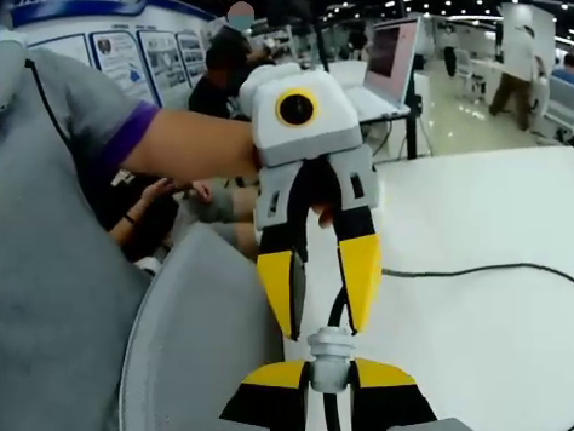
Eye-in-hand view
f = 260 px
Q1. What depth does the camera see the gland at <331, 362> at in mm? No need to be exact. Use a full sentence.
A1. The gland at <331, 362> has a depth from the camera of 99 mm.

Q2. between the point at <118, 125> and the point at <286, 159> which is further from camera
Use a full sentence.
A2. Between the point at <286, 159> and the point at <118, 125>, the one that lies farther from the camera is the point at <118, 125>.

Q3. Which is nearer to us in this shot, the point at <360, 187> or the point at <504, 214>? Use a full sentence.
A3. Looking at the point at <360, 187> and the point at <504, 214>, what sits nearer the lens is the point at <360, 187>.

